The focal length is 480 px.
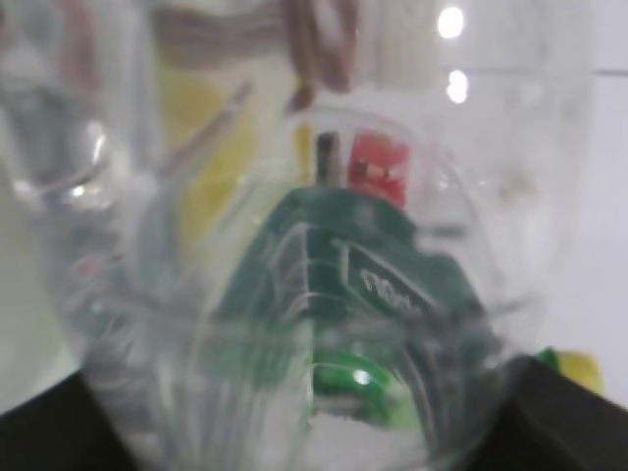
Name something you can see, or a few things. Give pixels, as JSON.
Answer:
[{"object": "clear ribbed bottle", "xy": [315, 295]}]

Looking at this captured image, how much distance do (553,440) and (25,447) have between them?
0.065 m

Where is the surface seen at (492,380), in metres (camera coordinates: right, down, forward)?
(0.028, 0.026, 0.077)

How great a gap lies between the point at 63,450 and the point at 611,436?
67mm

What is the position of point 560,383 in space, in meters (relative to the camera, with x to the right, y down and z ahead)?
(0.038, 0.025, 0.074)

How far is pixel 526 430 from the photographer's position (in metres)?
0.062

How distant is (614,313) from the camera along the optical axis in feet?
0.962

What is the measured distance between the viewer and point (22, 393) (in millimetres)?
187

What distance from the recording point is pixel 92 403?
7.1 centimetres

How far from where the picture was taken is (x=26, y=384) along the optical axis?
190mm

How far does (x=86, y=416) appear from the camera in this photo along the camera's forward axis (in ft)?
0.221

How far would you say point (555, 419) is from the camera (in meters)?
0.065

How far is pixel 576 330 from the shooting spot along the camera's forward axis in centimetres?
29.6
